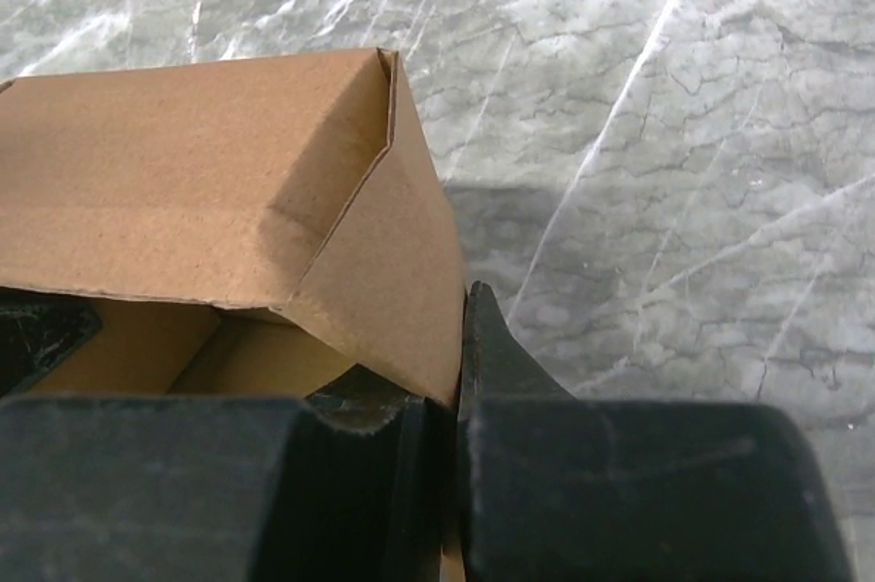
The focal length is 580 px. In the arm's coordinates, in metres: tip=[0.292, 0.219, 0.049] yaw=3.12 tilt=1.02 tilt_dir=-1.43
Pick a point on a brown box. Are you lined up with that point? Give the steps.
Brown box: at (246, 213)
Spot straight below the gripper: (460, 297)
Gap right in the image ≈ -0.005 m
Gap up in the image ≈ 0.011 m
Image right, in the arm's axes = (cos(yaw), sin(yaw)) = (cos(3.12), sin(3.12)) = (-1.000, 0.022)
Image up, in the arm's axes = (-sin(yaw), cos(yaw)) = (-0.022, -1.000)
Move = gap right × image right + gap up × image up = -0.005 × (-1.000, 0.022) + 0.011 × (-0.022, -1.000) = (0.005, -0.011) m
New position = tip + move = (0.292, 0.219) + (0.005, -0.011) = (0.297, 0.208) m
Length of the move = √(0.005² + (-0.011)²) = 0.012 m
Lined up (within 0.02 m)? 0.012 < 0.02, so yes
